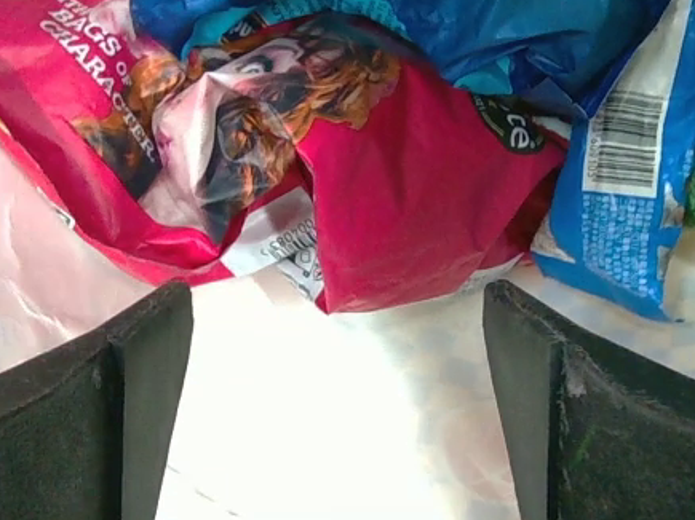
Query: From this vantage point, how far off is the red-pink packet at pixel (411, 177) (centimeters)?
Result: Approx. 17.4 centimeters.
Query: From this vantage point, how far off is the surface at (11, 417) (centimeters)?
Result: Approx. 7.1 centimeters.
Query: From this vantage point, how far off is the surface at (336, 441) (centimeters)?
Result: Approx. 27.0 centimeters.
Query: From this vantage point, how far off is the surface at (353, 104) (centimeters)?
Result: Approx. 16.4 centimeters.
Query: From this vantage point, how far off is the surface at (133, 455) (centimeters)?
Result: Approx. 10.8 centimeters.
Query: From this vantage point, how far off is the surface at (627, 43) (centimeters)?
Result: Approx. 17.7 centimeters.
Query: Tell which is farther away: the surface at (662, 249) or the surface at (61, 166).
Result: The surface at (662, 249).
